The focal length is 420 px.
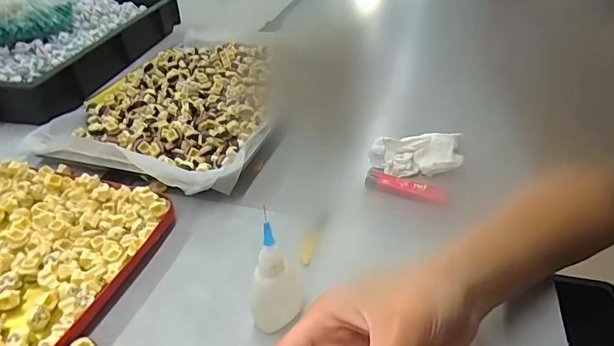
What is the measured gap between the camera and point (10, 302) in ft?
1.029

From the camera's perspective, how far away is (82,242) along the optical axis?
13.84 inches

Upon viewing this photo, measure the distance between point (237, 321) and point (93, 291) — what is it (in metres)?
0.109

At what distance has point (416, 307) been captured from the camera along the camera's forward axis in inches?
7.98

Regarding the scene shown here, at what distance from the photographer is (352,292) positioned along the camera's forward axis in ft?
0.744

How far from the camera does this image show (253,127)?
47.2cm

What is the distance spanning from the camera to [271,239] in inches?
10.27

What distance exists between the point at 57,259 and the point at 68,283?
2.9 centimetres

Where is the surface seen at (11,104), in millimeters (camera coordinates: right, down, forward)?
(-360, -83, 516)

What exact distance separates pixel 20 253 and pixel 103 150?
123 millimetres

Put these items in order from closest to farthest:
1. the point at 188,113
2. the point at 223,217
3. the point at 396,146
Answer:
the point at 223,217, the point at 396,146, the point at 188,113

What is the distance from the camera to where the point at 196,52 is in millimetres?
650

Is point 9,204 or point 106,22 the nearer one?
point 9,204

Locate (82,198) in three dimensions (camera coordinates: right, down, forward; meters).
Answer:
(-0.207, 0.023, 0.391)

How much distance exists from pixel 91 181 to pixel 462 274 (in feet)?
1.095

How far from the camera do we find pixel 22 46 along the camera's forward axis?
0.598m

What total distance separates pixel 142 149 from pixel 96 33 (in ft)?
1.023

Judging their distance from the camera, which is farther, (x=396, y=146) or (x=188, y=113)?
(x=188, y=113)

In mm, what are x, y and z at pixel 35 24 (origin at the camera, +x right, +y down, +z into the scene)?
(-386, -210, 603)

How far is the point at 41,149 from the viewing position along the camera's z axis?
0.449m

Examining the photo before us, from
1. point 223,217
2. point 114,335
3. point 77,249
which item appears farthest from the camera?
point 223,217

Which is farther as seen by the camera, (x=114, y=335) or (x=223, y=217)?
(x=223, y=217)
